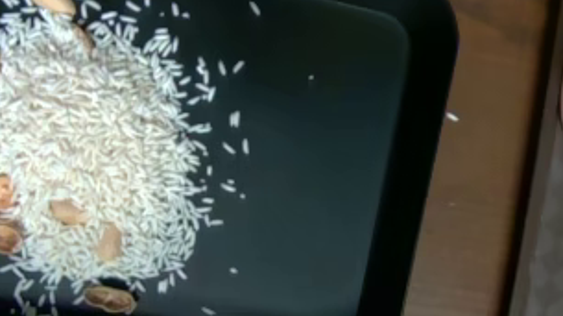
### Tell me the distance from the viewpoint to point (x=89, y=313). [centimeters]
About 27.8 cm.

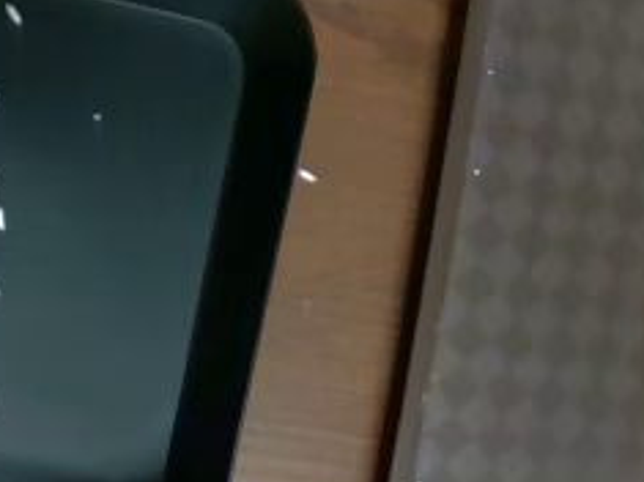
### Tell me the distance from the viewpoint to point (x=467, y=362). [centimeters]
About 31.3 cm.

